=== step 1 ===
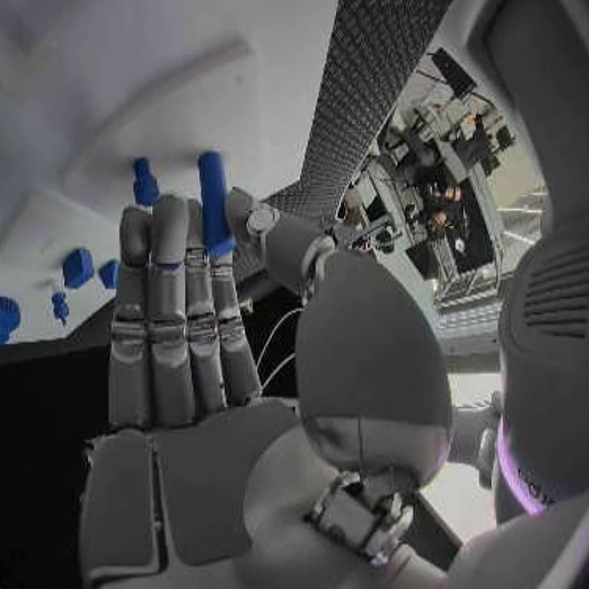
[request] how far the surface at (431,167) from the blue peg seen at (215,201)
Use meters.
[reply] 2.619
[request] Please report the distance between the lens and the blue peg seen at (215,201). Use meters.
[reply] 0.105
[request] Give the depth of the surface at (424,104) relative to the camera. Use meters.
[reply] 1.925
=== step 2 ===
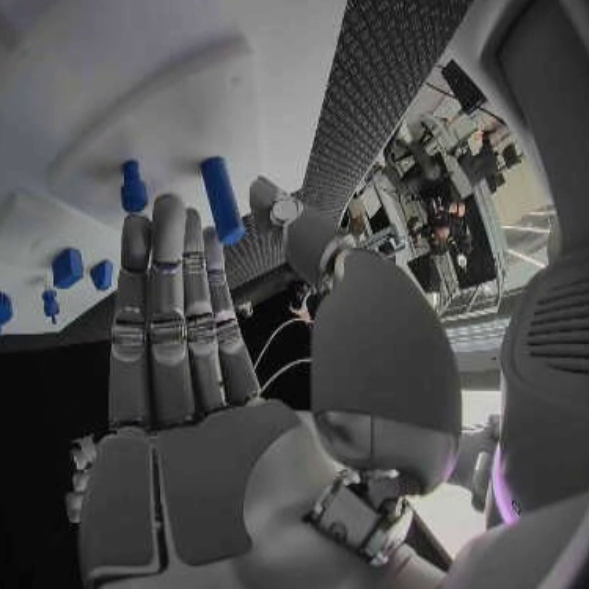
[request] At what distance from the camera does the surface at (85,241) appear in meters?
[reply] 0.096
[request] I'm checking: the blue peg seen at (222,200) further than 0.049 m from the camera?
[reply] yep
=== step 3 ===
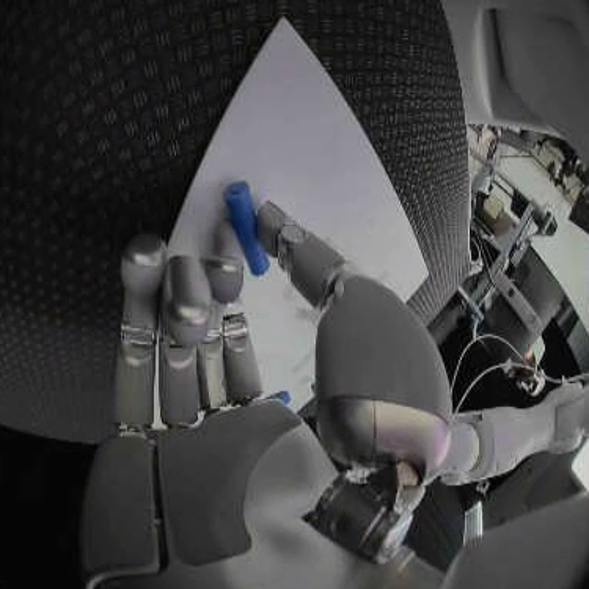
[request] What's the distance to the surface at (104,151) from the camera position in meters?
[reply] 0.066
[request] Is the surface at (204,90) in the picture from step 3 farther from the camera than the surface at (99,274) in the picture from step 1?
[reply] nope
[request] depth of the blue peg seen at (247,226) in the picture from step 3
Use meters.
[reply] 0.114
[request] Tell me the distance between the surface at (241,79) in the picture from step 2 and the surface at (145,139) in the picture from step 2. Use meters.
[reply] 0.050
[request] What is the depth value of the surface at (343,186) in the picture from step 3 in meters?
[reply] 0.144
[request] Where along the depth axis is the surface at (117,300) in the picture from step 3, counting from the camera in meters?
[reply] 0.115
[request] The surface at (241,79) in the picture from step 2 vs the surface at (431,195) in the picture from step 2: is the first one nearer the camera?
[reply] yep
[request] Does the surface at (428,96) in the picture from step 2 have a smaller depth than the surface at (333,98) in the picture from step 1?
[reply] nope
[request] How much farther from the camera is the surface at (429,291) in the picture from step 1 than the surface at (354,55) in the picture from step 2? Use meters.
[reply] 3.236
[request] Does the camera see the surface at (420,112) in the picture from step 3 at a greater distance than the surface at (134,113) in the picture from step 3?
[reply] yep
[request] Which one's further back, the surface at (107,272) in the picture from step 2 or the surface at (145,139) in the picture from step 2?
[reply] surface at (107,272) in the picture from step 2
